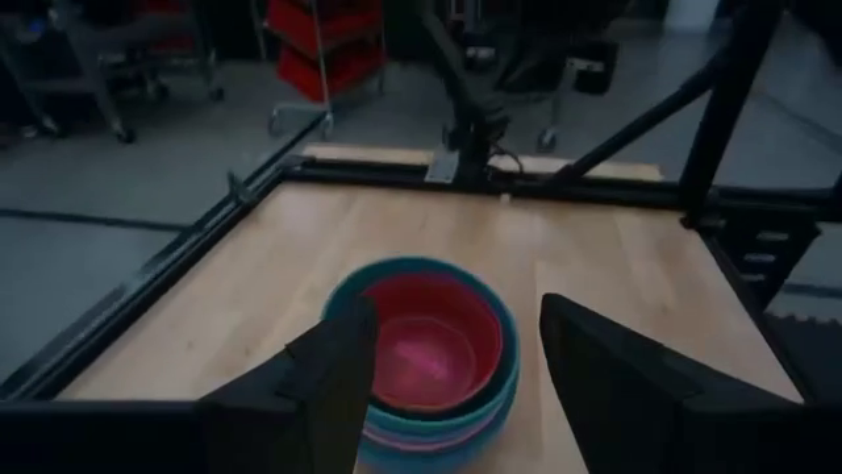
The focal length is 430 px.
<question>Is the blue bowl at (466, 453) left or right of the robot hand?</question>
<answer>right</answer>
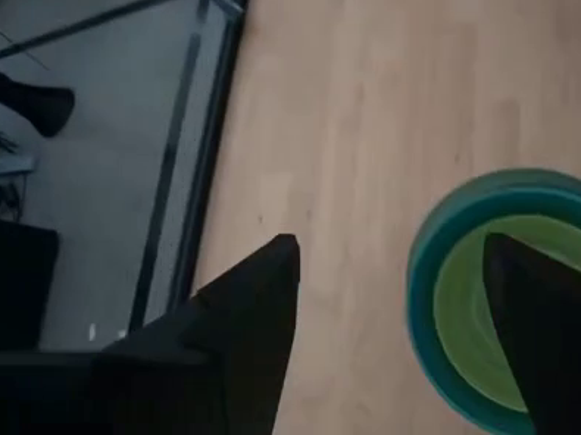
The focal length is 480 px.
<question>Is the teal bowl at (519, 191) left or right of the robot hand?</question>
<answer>right</answer>
